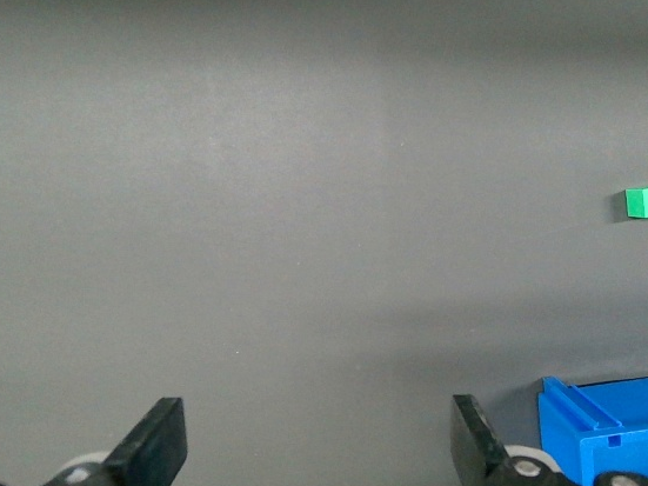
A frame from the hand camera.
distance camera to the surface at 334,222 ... 579 mm
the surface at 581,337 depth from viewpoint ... 581 mm
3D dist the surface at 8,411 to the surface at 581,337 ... 765 mm
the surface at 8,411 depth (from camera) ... 616 mm
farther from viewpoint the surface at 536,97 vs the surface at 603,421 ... The surface at 536,97
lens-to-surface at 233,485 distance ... 616 mm
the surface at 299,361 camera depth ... 597 mm
